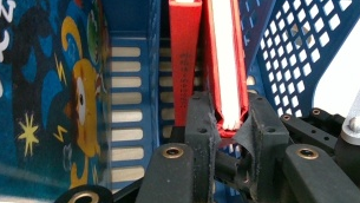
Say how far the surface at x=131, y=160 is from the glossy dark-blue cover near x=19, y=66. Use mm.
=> My estimate is 210 mm.
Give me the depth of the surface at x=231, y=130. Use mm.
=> Close to 92 mm.
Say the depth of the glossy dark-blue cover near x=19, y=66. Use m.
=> It's about 0.112 m away.
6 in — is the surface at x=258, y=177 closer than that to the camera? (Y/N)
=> Y
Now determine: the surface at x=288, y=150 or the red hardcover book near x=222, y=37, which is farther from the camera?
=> That's the red hardcover book near x=222, y=37.
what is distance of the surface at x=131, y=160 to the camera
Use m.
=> Looks like 0.305 m.
